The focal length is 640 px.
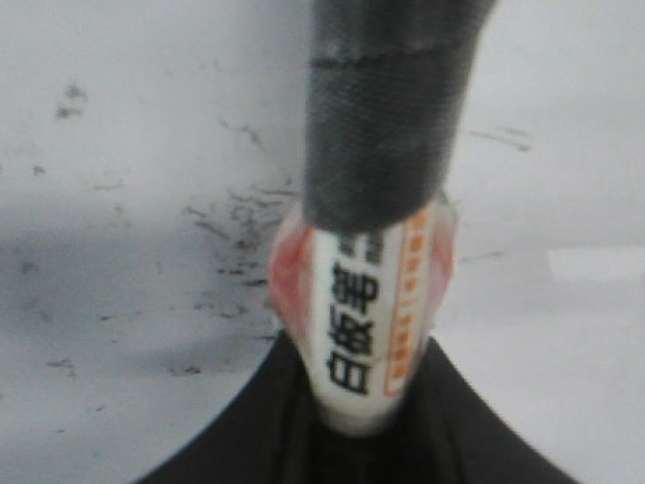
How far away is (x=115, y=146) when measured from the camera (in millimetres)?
119

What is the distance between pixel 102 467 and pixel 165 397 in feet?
0.115

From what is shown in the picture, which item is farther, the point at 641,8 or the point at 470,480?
the point at 641,8

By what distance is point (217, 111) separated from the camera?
0.114m

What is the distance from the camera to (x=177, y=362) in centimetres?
15.2

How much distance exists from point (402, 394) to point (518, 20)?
63 mm

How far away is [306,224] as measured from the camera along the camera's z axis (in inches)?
3.48

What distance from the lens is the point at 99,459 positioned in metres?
0.175

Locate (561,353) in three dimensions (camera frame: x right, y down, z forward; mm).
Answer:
(56, 26, 148)

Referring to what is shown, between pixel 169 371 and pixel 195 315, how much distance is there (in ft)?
0.064

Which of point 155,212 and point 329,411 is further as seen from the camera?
point 155,212

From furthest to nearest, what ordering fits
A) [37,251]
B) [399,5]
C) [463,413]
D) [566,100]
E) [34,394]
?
[34,394], [37,251], [566,100], [463,413], [399,5]

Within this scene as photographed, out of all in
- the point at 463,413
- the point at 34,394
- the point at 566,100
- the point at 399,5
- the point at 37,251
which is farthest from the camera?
the point at 34,394

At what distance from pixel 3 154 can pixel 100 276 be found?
31mm

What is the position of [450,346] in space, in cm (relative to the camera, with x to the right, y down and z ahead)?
(3.0, 2.4, 14.7)

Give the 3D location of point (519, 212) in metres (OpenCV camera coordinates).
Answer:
(0.039, -0.006, 0.124)

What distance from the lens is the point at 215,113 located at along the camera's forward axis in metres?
0.114

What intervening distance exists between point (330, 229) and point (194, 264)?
0.059 m

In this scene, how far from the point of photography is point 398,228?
8.1 cm

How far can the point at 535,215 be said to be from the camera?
4.90 inches

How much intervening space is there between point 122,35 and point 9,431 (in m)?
0.112

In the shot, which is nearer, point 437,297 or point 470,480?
point 470,480

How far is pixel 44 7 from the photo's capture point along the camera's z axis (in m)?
0.104
